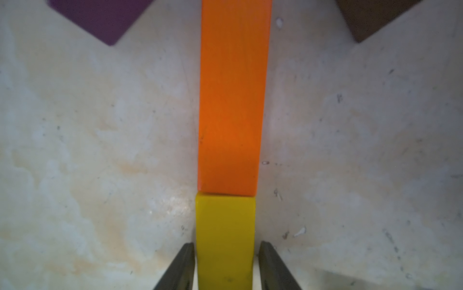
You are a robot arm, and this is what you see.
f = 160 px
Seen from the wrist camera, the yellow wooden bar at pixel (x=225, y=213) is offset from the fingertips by 0.2cm to the left.
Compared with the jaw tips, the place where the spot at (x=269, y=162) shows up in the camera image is higher.
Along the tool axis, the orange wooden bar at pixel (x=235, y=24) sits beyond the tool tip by 1.9cm.
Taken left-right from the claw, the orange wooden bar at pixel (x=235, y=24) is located 0.2cm to the right.
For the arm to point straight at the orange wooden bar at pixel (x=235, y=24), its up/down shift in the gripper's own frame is 10.2cm up.
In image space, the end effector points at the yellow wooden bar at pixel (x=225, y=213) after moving up.
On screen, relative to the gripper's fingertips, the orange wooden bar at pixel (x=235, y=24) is higher.
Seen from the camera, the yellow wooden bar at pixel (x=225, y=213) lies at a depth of 7.8cm.
